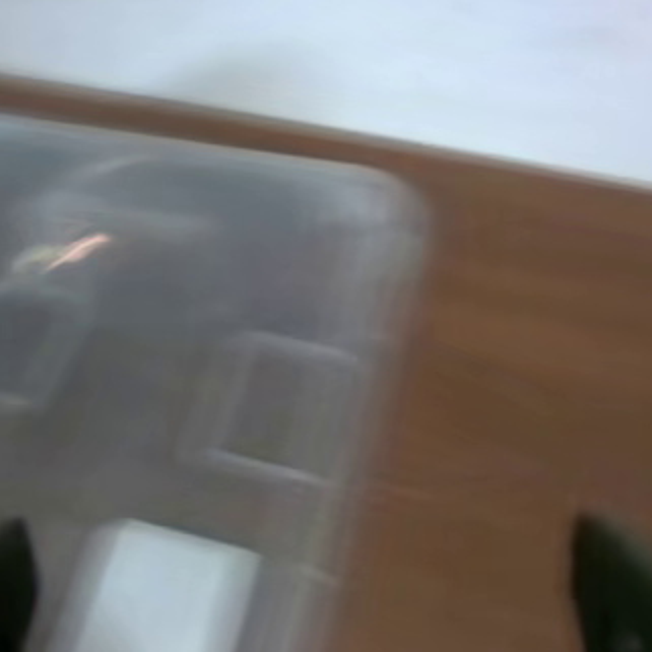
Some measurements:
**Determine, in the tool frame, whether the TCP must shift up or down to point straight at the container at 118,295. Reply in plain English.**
For pointing at the container at 118,295, the required vertical shift in the gripper's own frame is down.

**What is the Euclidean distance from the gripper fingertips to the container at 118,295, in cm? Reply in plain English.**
The separation between the fingertips and the container at 118,295 measures 33.6 cm.

